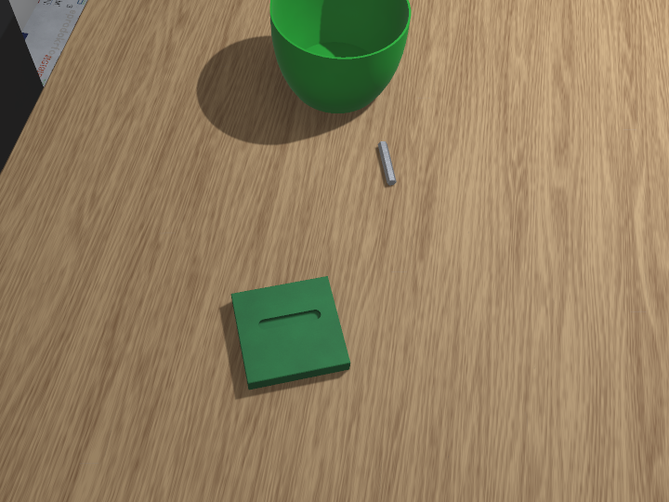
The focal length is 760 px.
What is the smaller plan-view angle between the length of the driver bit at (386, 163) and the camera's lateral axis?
approximately 81°
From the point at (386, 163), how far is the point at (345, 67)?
approximately 8.9 cm
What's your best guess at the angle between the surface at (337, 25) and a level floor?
approximately 71°
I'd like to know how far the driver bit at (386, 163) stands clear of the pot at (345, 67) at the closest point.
approximately 3.9 cm
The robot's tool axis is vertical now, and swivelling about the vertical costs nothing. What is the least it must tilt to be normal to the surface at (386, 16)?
approximately 83°
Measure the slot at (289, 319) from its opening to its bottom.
approximately 0.3 cm
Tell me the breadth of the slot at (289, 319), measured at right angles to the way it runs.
approximately 0.8 cm
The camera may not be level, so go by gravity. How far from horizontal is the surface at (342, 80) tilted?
approximately 86°
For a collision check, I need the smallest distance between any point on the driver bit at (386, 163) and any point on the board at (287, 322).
approximately 10.9 cm
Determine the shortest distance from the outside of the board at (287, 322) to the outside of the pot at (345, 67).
approximately 16.4 cm
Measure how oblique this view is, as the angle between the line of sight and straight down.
approximately 32°
